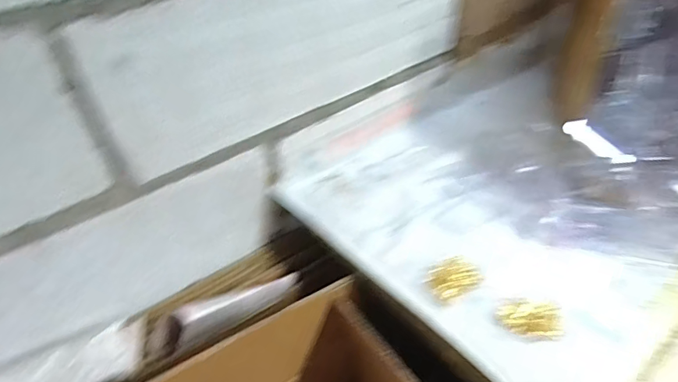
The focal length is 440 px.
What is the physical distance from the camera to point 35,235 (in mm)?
492

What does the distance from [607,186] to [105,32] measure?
635 mm

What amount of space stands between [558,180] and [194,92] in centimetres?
50.2

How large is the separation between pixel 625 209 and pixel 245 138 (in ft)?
1.722

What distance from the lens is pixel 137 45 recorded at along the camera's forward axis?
45.9 centimetres

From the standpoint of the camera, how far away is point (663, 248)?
1.894 ft

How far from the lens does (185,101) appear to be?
1.734 feet

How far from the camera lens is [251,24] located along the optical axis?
53.2 centimetres

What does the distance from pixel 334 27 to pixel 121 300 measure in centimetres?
48.0

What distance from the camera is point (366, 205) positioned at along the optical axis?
2.203ft

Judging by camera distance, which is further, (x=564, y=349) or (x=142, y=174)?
(x=142, y=174)

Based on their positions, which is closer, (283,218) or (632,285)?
(632,285)

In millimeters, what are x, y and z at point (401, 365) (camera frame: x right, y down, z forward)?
(72, 199, 502)

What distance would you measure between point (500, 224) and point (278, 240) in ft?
1.164

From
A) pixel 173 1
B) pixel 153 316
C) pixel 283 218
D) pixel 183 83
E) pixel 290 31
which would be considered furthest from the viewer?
pixel 283 218

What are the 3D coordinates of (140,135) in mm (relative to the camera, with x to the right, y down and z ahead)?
(-234, -66, 517)

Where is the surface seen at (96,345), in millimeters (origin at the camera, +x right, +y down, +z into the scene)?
(-308, 195, 557)

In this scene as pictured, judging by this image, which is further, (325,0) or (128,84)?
(325,0)

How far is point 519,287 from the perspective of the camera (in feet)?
1.743

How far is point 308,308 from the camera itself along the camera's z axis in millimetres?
571

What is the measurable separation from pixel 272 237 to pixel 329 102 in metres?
0.243

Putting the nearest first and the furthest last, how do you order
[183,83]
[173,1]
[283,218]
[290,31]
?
[173,1] < [183,83] < [290,31] < [283,218]

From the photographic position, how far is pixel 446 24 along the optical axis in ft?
2.465
